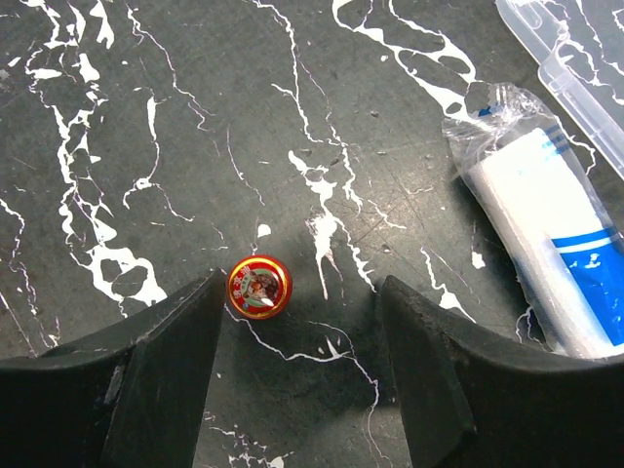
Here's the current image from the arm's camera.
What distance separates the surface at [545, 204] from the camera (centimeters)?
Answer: 13.0 centimeters.
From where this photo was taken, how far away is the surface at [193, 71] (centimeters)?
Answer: 17.1 centimeters.
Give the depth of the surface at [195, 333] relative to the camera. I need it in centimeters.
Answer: 11.4 centimeters.
